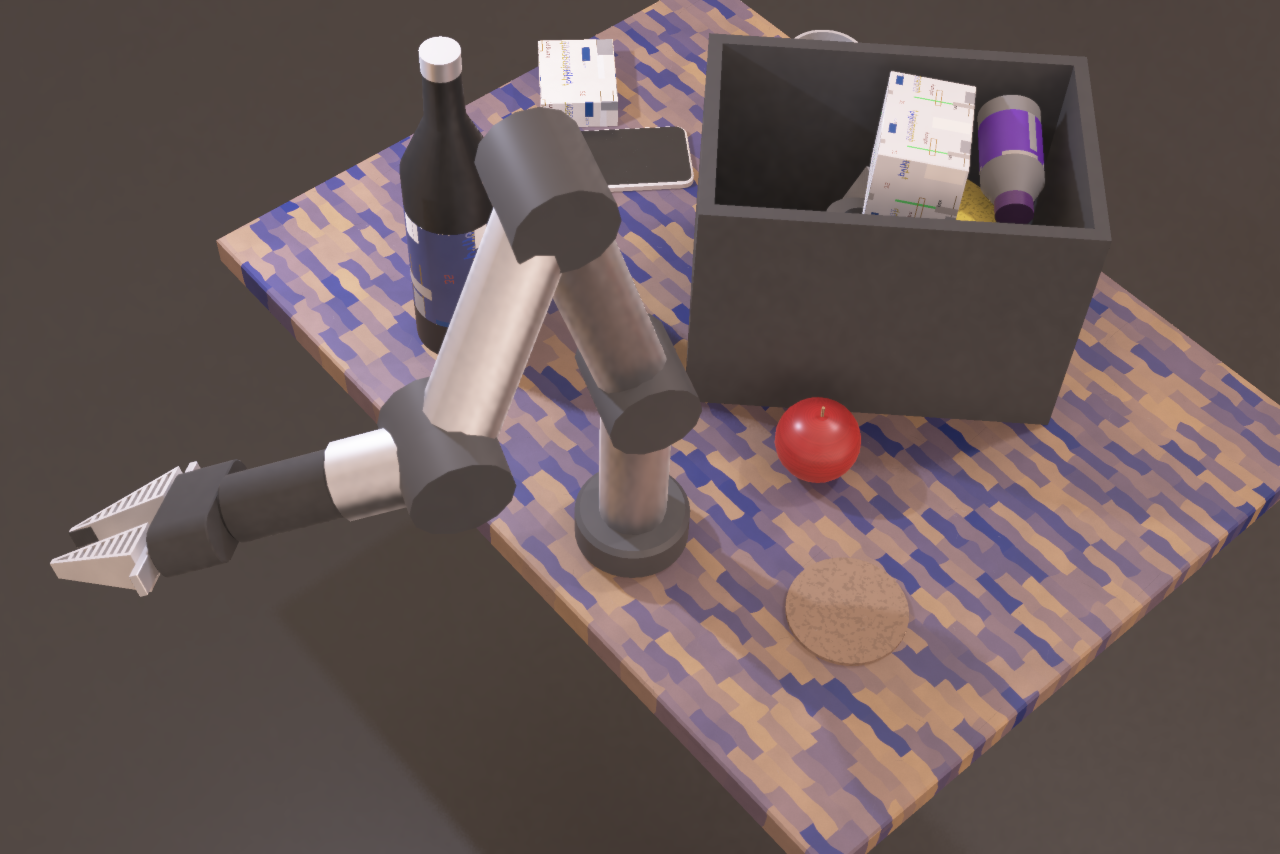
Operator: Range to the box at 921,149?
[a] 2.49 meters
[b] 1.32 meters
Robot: [b]
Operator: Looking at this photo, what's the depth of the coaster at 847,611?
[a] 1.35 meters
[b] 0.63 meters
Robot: [a]
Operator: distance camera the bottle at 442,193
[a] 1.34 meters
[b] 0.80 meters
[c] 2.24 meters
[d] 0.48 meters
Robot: [a]
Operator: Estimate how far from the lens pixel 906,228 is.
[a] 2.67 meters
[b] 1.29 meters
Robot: [b]
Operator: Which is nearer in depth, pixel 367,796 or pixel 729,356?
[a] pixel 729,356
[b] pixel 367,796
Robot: [a]
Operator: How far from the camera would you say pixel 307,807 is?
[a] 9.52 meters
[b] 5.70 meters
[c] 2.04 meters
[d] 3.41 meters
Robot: [c]
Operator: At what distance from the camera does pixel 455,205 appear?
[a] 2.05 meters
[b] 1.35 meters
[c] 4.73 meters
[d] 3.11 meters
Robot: [b]
